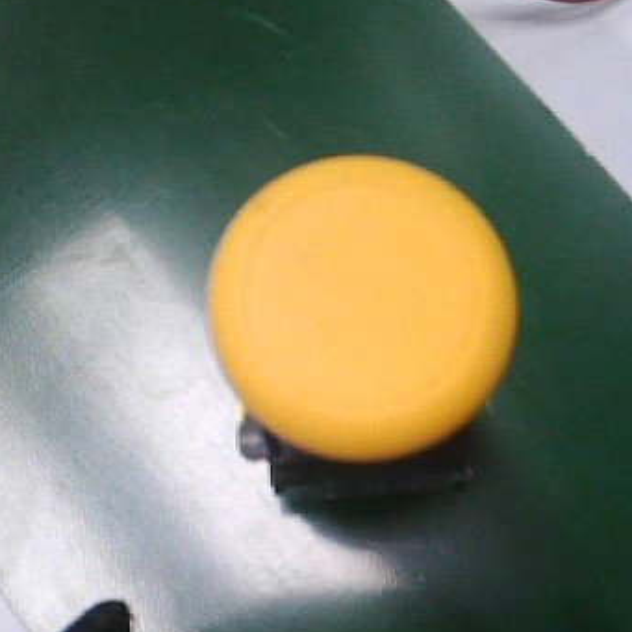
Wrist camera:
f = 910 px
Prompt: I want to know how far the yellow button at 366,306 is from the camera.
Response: around 108 mm

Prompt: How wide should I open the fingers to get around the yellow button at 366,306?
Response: around 37 mm

